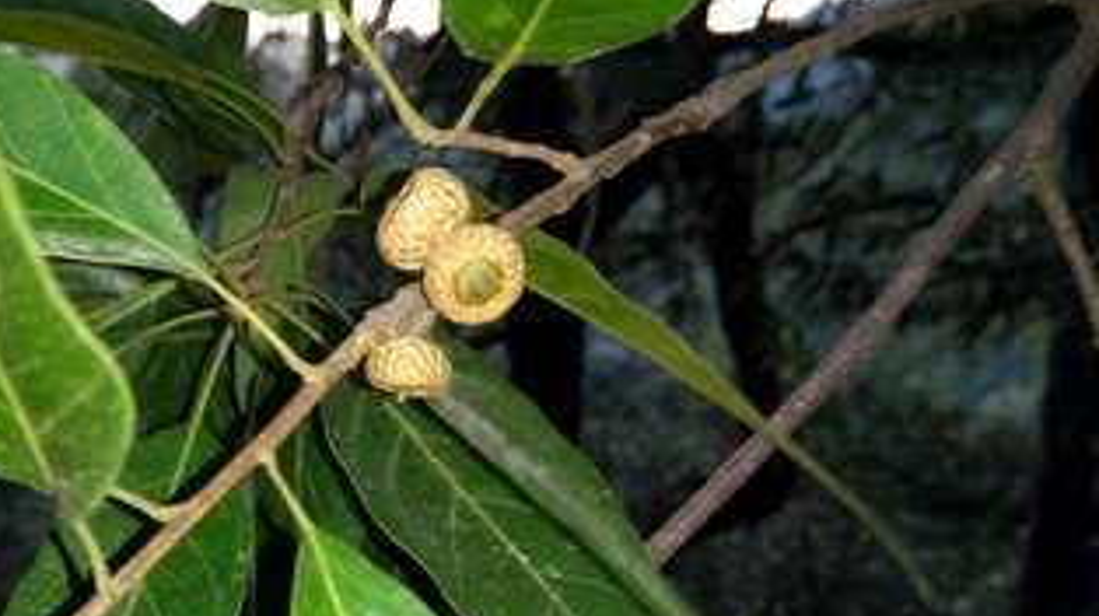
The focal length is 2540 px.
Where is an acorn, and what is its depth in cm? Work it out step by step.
Location: (421, 218)
Opposite edges: (386, 260), (456, 176)
Size in pixels = √((456 - 386)² + (260 - 176)²) = 109 px
True size ≈ 1.3 cm
Distance = focal length · true size / size in pixels = 2540 · 1.3 / 109 = 30.3 cm
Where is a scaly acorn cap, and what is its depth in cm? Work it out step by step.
Location: (474, 274)
Opposite edges: (428, 302), (519, 246)
Size in pixels = √((519 - 428)² + (302 - 246)²) = 107 px
True size ≈ 1.2 cm
Distance = focal length · true size / size in pixels = 2540 · 1.2 / 107 = 28.5 cm
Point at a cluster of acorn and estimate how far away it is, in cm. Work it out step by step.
Location: (449, 274)
Opposite edges: (418, 397), (456, 176)
Size in pixels = √((456 - 418)² + (397 - 176)²) = 224 px
True size ≈ 2.5 cm
Distance = focal length · true size / size in pixels = 2540 · 2.5 / 224 = 28.3 cm
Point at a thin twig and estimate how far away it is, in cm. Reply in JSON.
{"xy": [334, 372], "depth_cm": 27.7}
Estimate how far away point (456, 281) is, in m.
0.287
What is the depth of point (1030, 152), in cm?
37.6
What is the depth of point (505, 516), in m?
0.340
